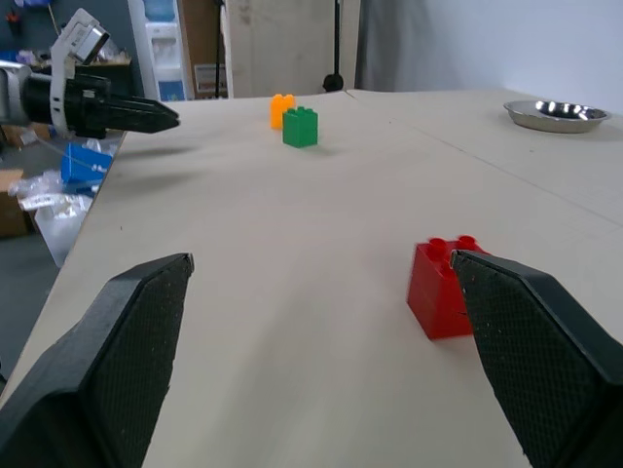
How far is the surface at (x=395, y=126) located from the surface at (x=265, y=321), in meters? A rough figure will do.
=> 0.45m.
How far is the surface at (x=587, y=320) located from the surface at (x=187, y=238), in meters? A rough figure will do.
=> 0.26m.
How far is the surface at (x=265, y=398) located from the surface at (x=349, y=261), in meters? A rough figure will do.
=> 0.11m.
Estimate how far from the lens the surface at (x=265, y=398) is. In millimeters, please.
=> 164mm.
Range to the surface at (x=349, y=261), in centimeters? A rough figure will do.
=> 25cm.
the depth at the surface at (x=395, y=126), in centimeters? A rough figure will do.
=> 57cm.
